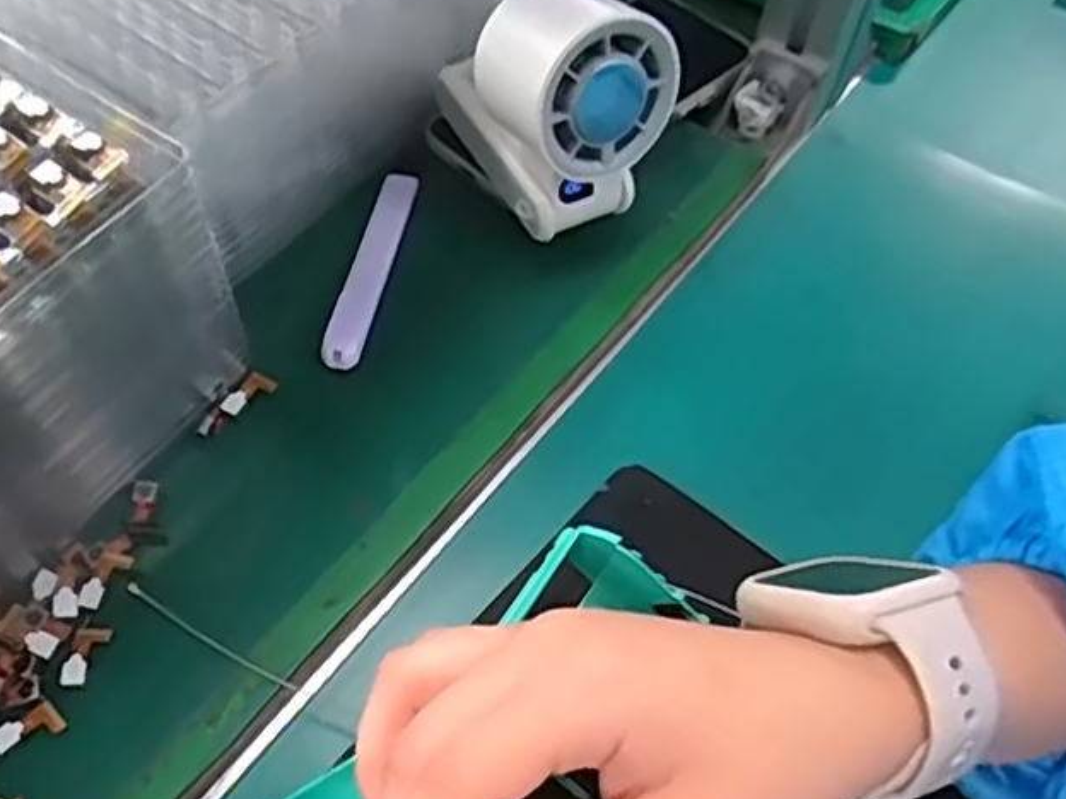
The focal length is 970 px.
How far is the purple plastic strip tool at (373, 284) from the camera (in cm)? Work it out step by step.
Opposite edges: (402, 173), (332, 371)
Real span across the view ≈ 9.1 cm
Apparent span = sqrt((402 - 332)^2 + (371 - 173)^2) = 210 px
Depth = focal length * real span / apparent span = 970 * 9.1 / 210 = 42.0 cm
